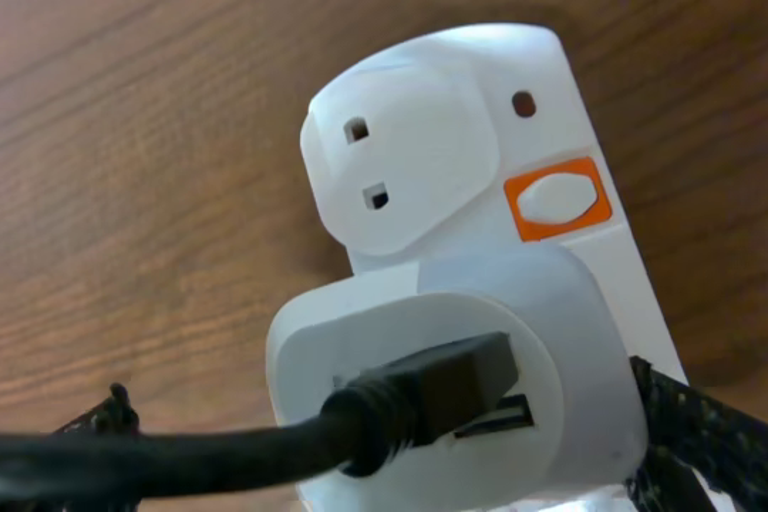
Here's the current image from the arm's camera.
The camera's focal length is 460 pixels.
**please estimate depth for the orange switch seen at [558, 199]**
10.5 cm

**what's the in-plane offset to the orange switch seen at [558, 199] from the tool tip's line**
4.6 cm right; 3.9 cm up

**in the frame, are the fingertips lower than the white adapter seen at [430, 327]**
yes

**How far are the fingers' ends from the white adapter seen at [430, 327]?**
3.1 cm

